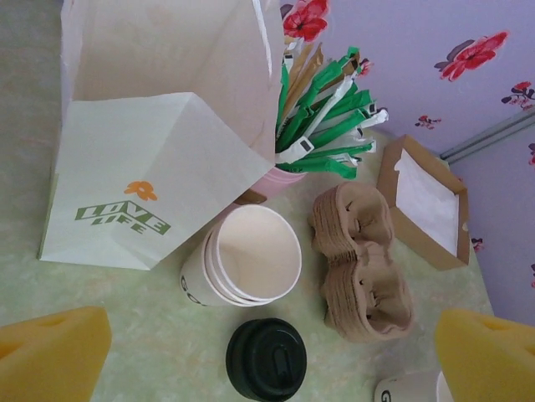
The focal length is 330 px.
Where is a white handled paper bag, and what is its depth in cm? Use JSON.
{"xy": [171, 81], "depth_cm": 37.9}
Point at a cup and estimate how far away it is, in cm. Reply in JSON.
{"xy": [253, 246], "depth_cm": 36.2}
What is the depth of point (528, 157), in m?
0.757
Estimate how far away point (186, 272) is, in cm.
34.6
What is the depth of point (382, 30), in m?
0.547
